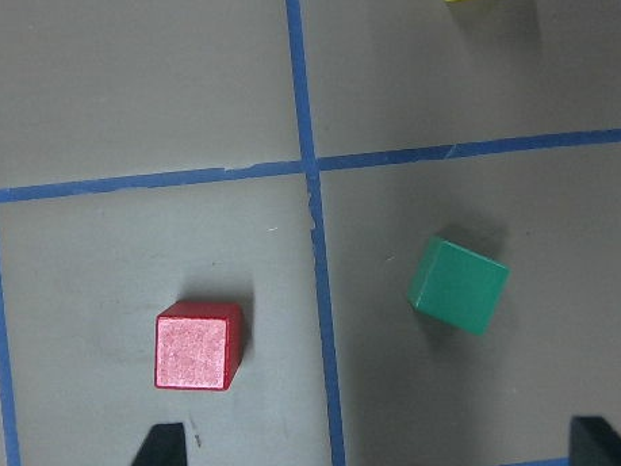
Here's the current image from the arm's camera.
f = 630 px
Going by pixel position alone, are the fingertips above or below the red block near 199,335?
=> below
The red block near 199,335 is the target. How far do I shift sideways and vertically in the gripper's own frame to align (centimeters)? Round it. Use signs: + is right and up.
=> [-10, -5]
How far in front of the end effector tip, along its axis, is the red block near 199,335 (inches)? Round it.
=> 10
